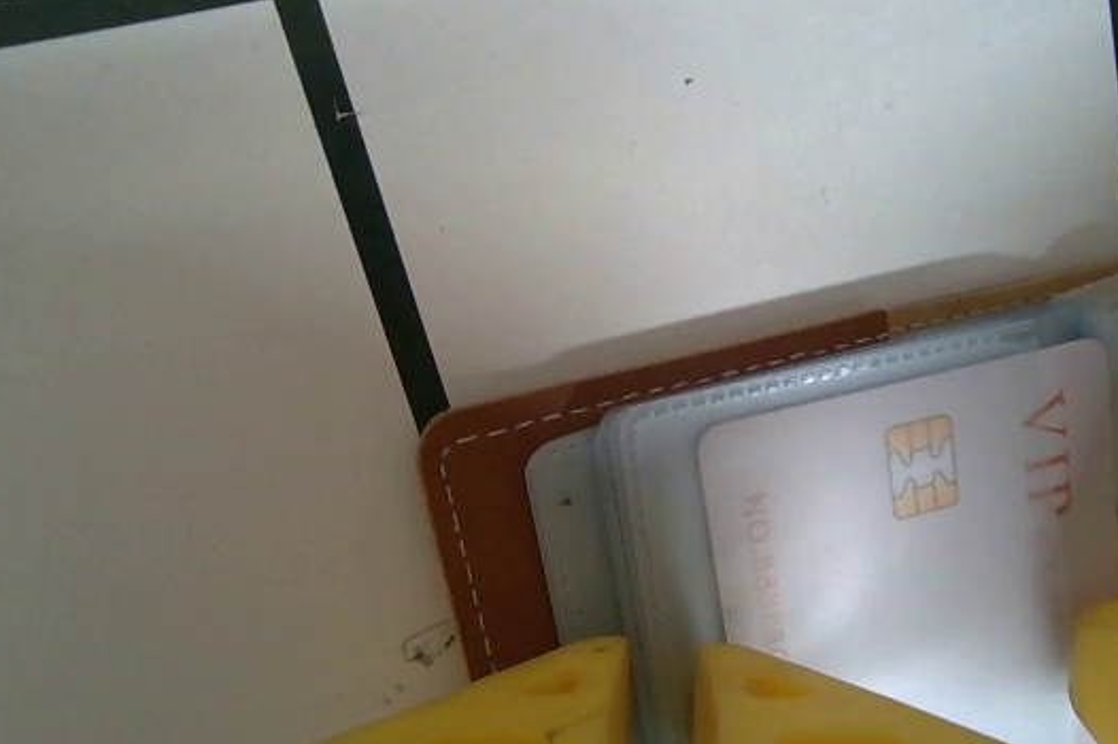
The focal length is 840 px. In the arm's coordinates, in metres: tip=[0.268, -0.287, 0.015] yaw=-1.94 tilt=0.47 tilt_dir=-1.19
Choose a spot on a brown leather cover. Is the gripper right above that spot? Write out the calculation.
Brown leather cover: pixel (487, 498)
Spot straight below the gripper: (663, 681)
Gap right in the image ~ -0.018 m
Gap up in the image ~ 0.021 m
Image right, in the arm's axes = (cos(yaw), sin(yaw)) = (cos(-1.94), sin(-1.94)) = (-0.361, -0.933)
Image up, in the arm's axes = (-sin(yaw), cos(yaw)) = (0.933, -0.361)
Move = gap right * image right + gap up * image up = -0.018 * (-0.361, -0.933) + 0.021 * (0.933, -0.361) = (0.026, 0.009) m
Target = tip + move = (0.268, -0.287) + (0.026, 0.009) = (0.294, -0.278) m
Distance to move = sqrt(0.026**2 + 0.009**2) = 0.028 m
Lined up (within 0.02 m)? 0.028 >= 0.02, so no
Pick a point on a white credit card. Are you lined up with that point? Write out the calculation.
White credit card: pixel (908, 519)
Spot straight below the gripper: (663, 681)
Gap right in the image ~ 0.029 m
Gap up in the image ~ 0.016 m
Image right, in the arm's axes = (cos(yaw), sin(yaw)) = (cos(-1.94), sin(-1.94)) = (-0.361, -0.933)
Image up, in the arm's axes = (-sin(yaw), cos(yaw)) = (0.933, -0.361)
Move = gap right * image right + gap up * image up = 0.029 * (-0.361, -0.933) + 0.016 * (0.933, -0.361) = (0.004, -0.033) m
Target = tip + move = (0.268, -0.287) + (0.004, -0.033) = (0.272, -0.320) m
Distance to move = sqrt(0.004**2 + (-0.033)**2) = 0.033 m
Lined up (within 0.02 m)? 0.033 >= 0.02, so no
